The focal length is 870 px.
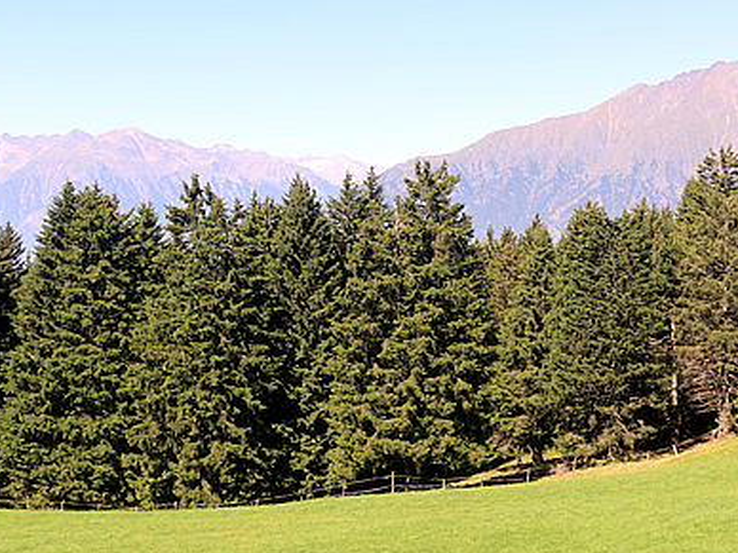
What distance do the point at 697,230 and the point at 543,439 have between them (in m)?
19.9

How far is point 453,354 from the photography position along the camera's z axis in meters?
55.3

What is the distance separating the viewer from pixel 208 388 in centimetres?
5119

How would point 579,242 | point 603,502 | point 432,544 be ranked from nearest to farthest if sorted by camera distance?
point 432,544 → point 603,502 → point 579,242

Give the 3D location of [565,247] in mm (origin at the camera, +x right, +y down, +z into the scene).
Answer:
(15175, -2360, 67707)

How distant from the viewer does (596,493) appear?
4666 cm

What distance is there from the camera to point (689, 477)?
47531mm

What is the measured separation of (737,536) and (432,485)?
23860 mm

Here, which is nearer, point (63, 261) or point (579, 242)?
point (63, 261)

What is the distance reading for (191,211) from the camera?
53.8 m

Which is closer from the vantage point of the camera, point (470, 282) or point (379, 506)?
point (379, 506)

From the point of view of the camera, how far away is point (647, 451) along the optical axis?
6723 centimetres

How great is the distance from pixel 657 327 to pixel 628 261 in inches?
212

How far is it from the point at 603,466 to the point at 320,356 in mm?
21271

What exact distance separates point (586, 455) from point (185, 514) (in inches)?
1183

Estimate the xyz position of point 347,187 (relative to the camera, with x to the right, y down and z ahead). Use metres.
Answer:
(-1.63, -6.54, 62.17)

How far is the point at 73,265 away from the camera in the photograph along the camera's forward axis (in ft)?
174

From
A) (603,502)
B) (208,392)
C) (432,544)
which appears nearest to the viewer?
(432,544)

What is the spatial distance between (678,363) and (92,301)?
42.2 m

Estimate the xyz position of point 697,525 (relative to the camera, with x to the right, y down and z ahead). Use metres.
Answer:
(12.94, 9.72, 36.01)

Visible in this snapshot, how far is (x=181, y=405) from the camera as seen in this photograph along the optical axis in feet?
169

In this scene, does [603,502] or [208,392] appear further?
[208,392]

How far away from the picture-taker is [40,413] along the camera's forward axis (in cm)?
5298
